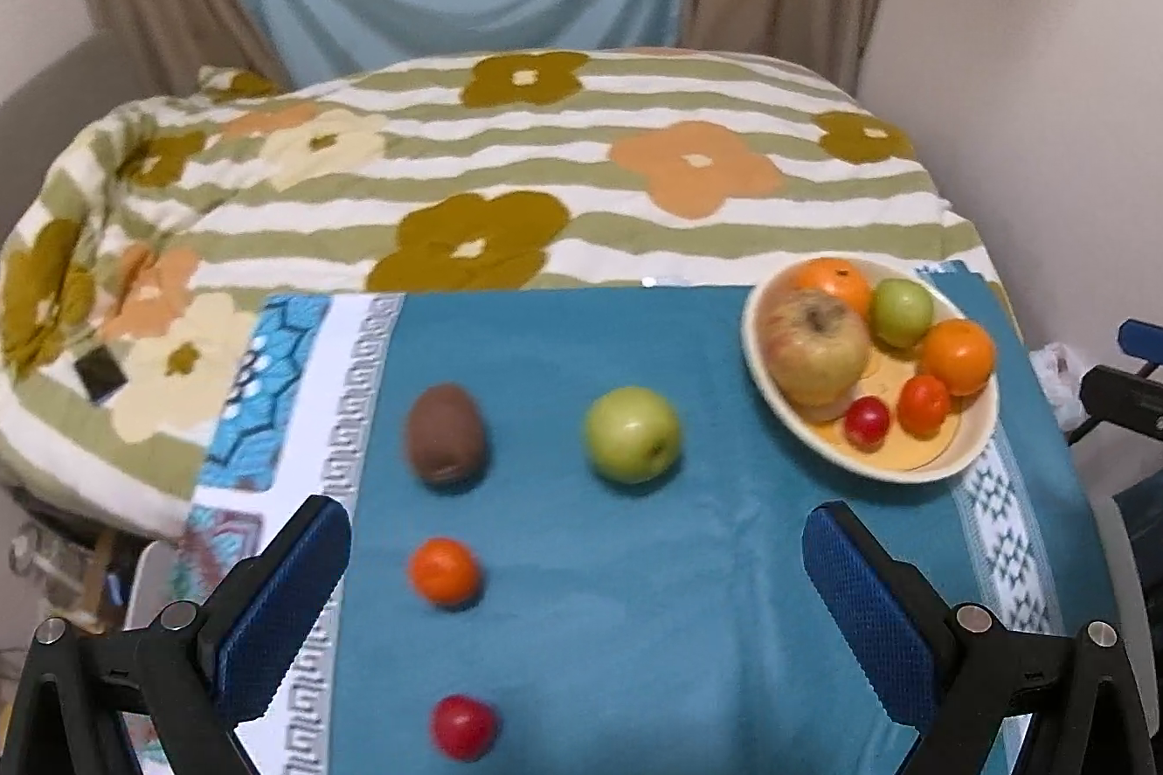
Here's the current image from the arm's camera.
Q: Loading items starting from the right side of the image, is the kiwi at x=446, y=432 loaded after or before the green apple at x=633, y=434?
a) before
b) after
A: b
Q: Swinging the camera right or left: which one points it more away from the bowl at x=983, y=425?
a) right
b) left
A: b
Q: Asked to hand over the left-hand one of the two as seen in the picture, which would you give, the kiwi at x=446, y=432 or the green apple at x=633, y=434?
a) the green apple
b) the kiwi
A: b
Q: If I push the bowl at x=983, y=425 from its right side, will it move away from the centre or toward the centre of the photo?
a) away from the centre
b) toward the centre
A: b
